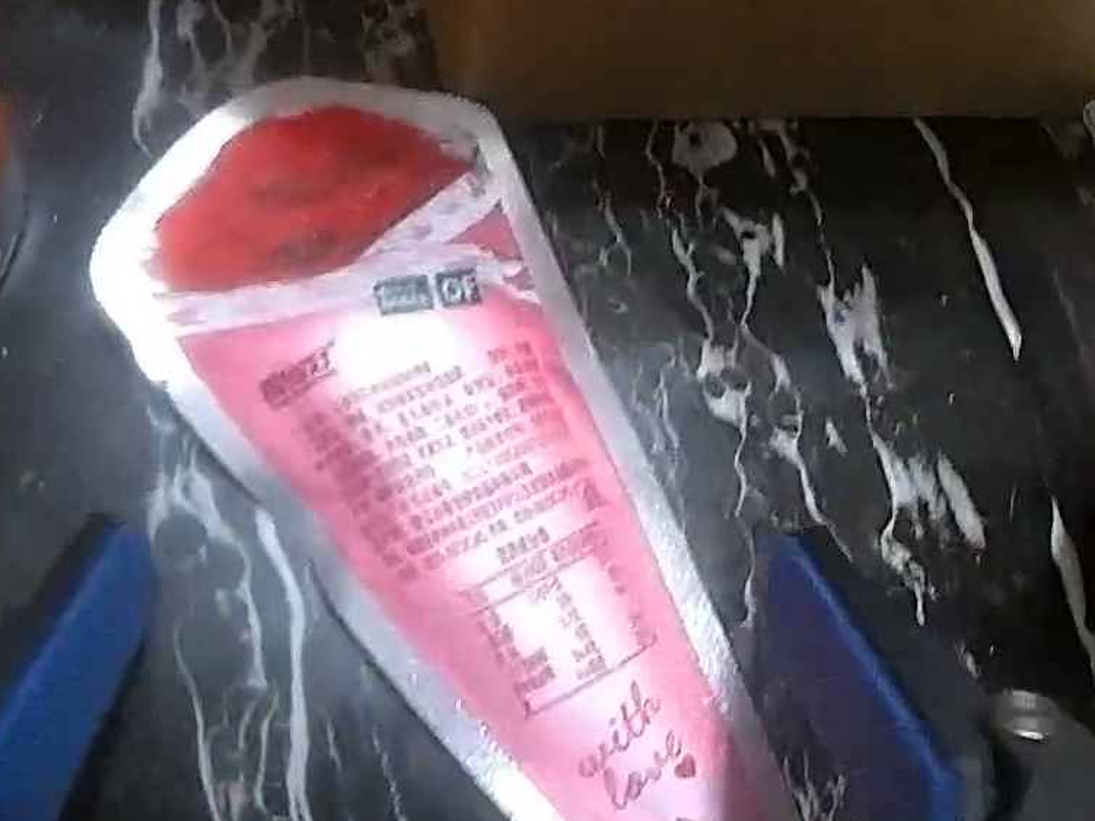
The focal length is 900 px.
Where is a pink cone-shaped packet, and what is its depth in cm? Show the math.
Position in the image: (336, 280)
Edges: (367, 648), (635, 436)
Apparent size = √((635 - 367)² + (648 - 436)²) = 342 px
Physical size ≈ 4.9 cm
Depth = focal length × physical size / apparent size = 900 × 4.9 / 342 = 12.9 cm
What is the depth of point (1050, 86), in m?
0.177
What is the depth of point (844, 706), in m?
0.086
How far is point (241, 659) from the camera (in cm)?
11.3
